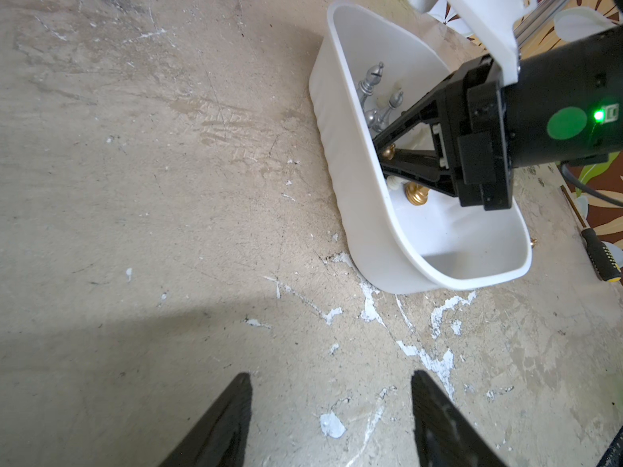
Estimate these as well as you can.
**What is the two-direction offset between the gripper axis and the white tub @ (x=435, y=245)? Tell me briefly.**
Shift 10.0 cm right and 4.1 cm down.

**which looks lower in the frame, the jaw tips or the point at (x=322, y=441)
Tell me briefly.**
The point at (x=322, y=441) is lower in the frame.

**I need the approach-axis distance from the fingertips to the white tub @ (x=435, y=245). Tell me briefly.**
Around 17.1 cm forward.

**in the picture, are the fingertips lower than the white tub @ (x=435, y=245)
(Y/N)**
Y.

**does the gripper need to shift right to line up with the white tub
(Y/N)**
Y

